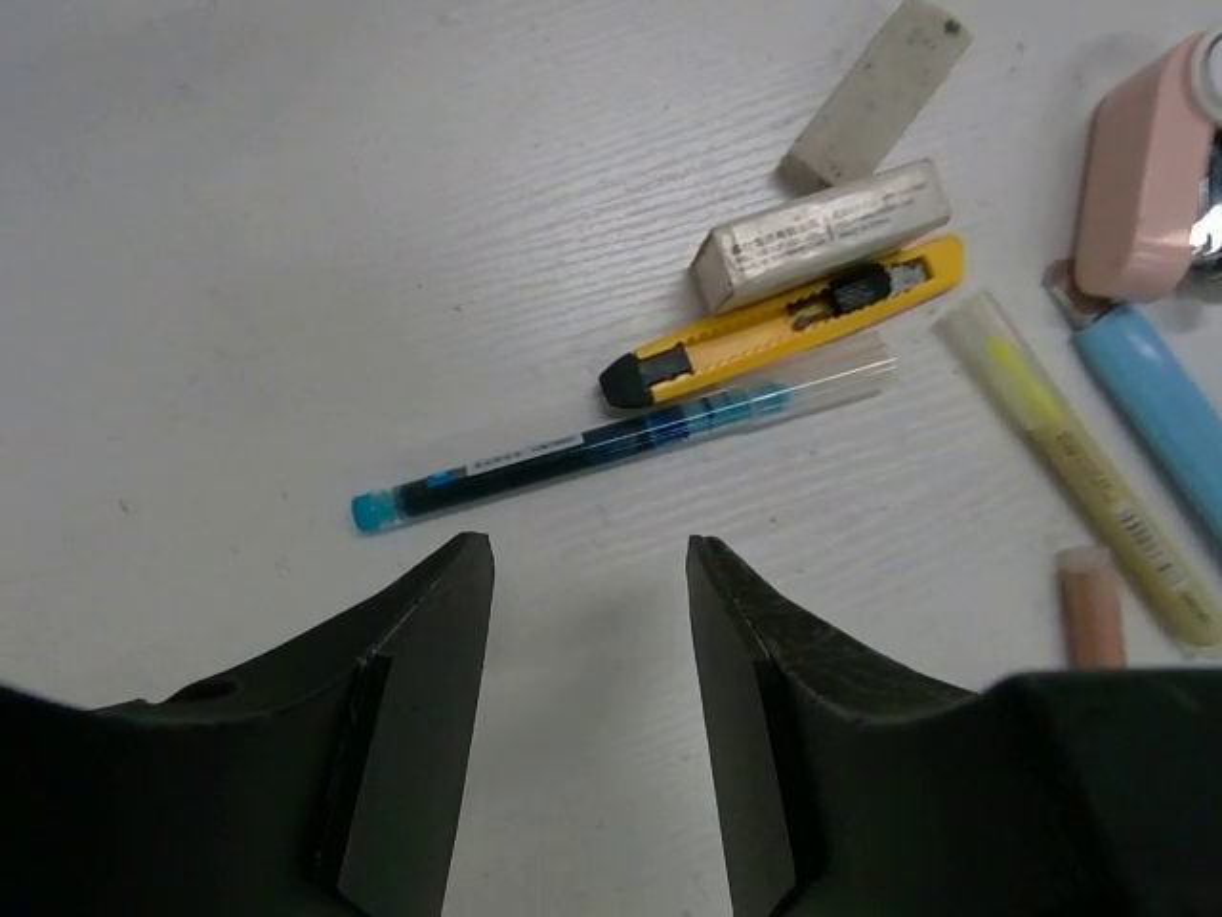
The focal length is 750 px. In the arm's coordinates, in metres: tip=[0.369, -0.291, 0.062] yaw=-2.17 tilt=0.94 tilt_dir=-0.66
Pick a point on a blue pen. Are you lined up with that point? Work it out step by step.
Blue pen: at (573, 444)
Going straight down, the gripper lands at: (578, 540)
Error right in the picture: about -0.002 m
Error up in the picture: about 0.024 m
Picture right, in the arm's axes = (cos(yaw), sin(yaw)) = (cos(-2.17), sin(-2.17)) = (-0.564, -0.826)
Picture up, in the arm's axes = (-sin(yaw), cos(yaw)) = (0.826, -0.564)
Move = error right * picture right + error up * picture up = -0.002 * (-0.564, -0.826) + 0.024 * (0.826, -0.564) = (0.021, -0.012) m
Target = tip + move = (0.369, -0.291) + (0.021, -0.012) = (0.390, -0.303) m
Distance to move = sqrt(0.021^2 + (-0.012)^2) = 0.024 m
Lined up (within 0.02 m)? 0.024 >= 0.02, so no
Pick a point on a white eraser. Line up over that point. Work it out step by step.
White eraser: at (821, 234)
Going straight down, the gripper lands at: (578, 540)
Error right in the picture: about 0.054 m
Error up in the picture: about 0.070 m
Picture right, in the arm's axes = (cos(yaw), sin(yaw)) = (cos(-2.17), sin(-2.17)) = (-0.564, -0.826)
Picture up, in the arm's axes = (-sin(yaw), cos(yaw)) = (0.826, -0.564)
Move = error right * picture right + error up * picture up = 0.054 * (-0.564, -0.826) + 0.070 * (0.826, -0.564) = (0.027, -0.084) m
Target = tip + move = (0.369, -0.291) + (0.027, -0.084) = (0.396, -0.375) m
Distance to move = sqrt(0.027^2 + (-0.084)^2) = 0.088 m
Lined up before moving (within 0.02 m)? 0.088 >= 0.02, so no
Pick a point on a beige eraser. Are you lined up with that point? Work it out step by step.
Beige eraser: at (873, 90)
Going straight down, the gripper lands at: (578, 540)
Error right in the picture: about 0.073 m
Error up in the picture: about 0.113 m
Picture right, in the arm's axes = (cos(yaw), sin(yaw)) = (cos(-2.17), sin(-2.17)) = (-0.564, -0.826)
Picture up, in the arm's axes = (-sin(yaw), cos(yaw)) = (0.826, -0.564)
Move = error right * picture right + error up * picture up = 0.073 * (-0.564, -0.826) + 0.113 * (0.826, -0.564) = (0.052, -0.124) m
Target = tip + move = (0.369, -0.291) + (0.052, -0.124) = (0.421, -0.415) m
Distance to move = sqrt(0.052^2 + (-0.124)^2) = 0.134 m
Lined up (within 0.02 m)? 0.134 >= 0.02, so no
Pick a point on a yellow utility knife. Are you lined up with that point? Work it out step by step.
Yellow utility knife: at (783, 319)
Going straight down, the gripper lands at: (578, 540)
Error right in the picture: about 0.053 m
Error up in the picture: about 0.057 m
Picture right, in the arm's axes = (cos(yaw), sin(yaw)) = (cos(-2.17), sin(-2.17)) = (-0.564, -0.826)
Picture up, in the arm's axes = (-sin(yaw), cos(yaw)) = (0.826, -0.564)
Move = error right * picture right + error up * picture up = 0.053 * (-0.564, -0.826) + 0.057 * (0.826, -0.564) = (0.017, -0.076) m
Target = tip + move = (0.369, -0.291) + (0.017, -0.076) = (0.386, -0.367) m
Distance to move = sqrt(0.017^2 + (-0.076)^2) = 0.078 m
Lined up (within 0.02 m)? 0.078 >= 0.02, so no
